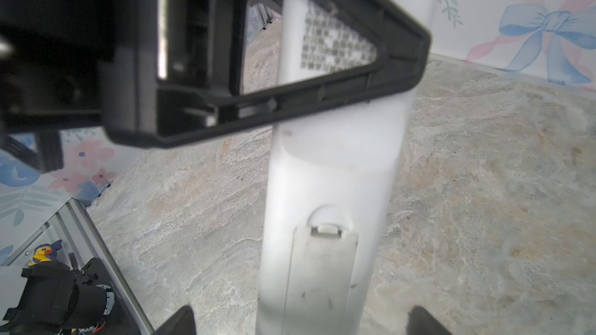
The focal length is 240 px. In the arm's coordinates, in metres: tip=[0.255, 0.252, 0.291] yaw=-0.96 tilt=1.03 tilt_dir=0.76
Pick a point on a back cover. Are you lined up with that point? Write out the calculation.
Back cover: pixel (321, 283)
Going straight down, the gripper lands at: (302, 320)
Gap right in the picture ~ 0.010 m
Gap up in the picture ~ 0.011 m
Picture right, in the arm's axes = (cos(yaw), sin(yaw)) = (cos(-0.96), sin(-0.96)) = (0.574, -0.819)
Picture up, in the arm's axes = (-sin(yaw), cos(yaw)) = (0.819, 0.574)
Move = gap right * picture right + gap up * picture up = 0.010 * (0.574, -0.819) + 0.011 * (0.819, 0.574) = (0.015, -0.002) m
Target = tip + move = (0.255, 0.252) + (0.015, -0.002) = (0.270, 0.250) m
Length of the move = sqrt(0.015**2 + (-0.002)**2) = 0.015 m
Lined up (within 0.02 m)? 0.015 < 0.02, so yes
